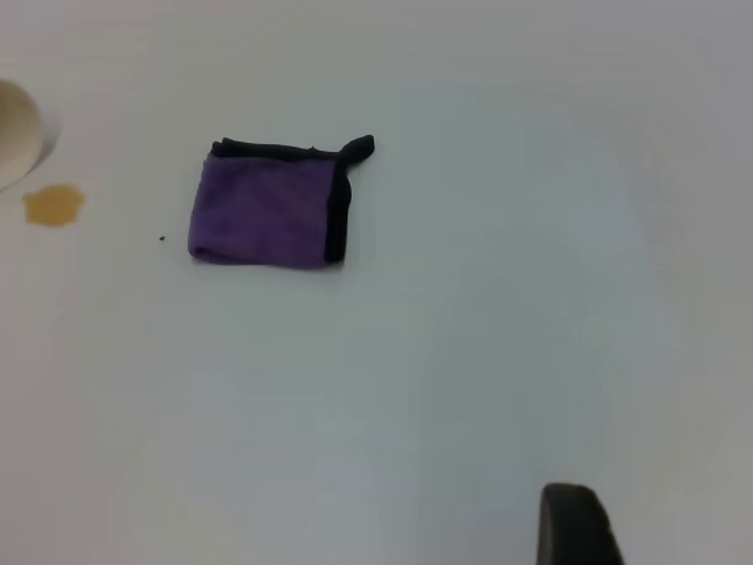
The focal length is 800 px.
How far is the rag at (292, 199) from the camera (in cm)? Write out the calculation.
Physical size ≈ 11.2 cm
Edge pixels: (197, 193), (349, 203)
Size in pixels = √((349 - 197)² + (203 - 193)²) = 152 px
Distance from the camera = focal length × physical size / size in pixels = 800 × 11.2 / 152 = 58.9 cm
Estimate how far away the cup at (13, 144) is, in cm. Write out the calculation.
Physical size ≈ 8.0 cm
Edge pixels: (13, 83), (13, 182)
Size in pixels = 182 - 83 = 99 px
Distance from the camera = focal length × physical size / size in pixels = 800 × 8.0 / 99 = 64.6 cm
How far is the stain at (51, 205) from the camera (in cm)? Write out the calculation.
Physical size ≈ 4.2 cm
Edge pixels: (24, 205), (81, 205)
Size in pixels = 81 - 24 = 57 px
Distance from the camera = focal length × physical size / size in pixels = 800 × 4.2 / 57 = 58.9 cm
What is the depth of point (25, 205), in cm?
59.7
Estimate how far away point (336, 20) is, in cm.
70.9
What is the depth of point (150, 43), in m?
0.689
